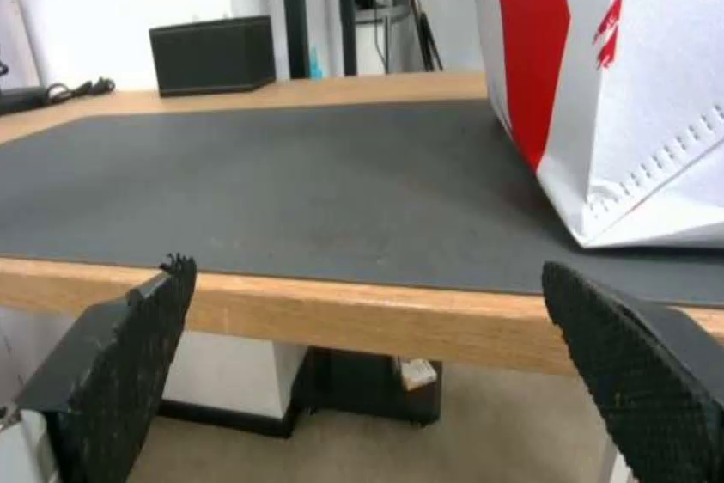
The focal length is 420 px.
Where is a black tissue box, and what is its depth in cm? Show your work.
Location: (220, 55)
Edge pixels: (154, 64), (272, 50)
Span in the image = sqrt((272 - 154)**2 + (64 - 50)**2) = 119 px
True span ~ 22.8 cm
Depth = focal length * true span / span in the image = 420 * 22.8 / 119 = 80.5 cm
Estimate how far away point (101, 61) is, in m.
0.983
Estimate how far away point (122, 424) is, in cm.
8.9
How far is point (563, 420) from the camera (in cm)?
118.4
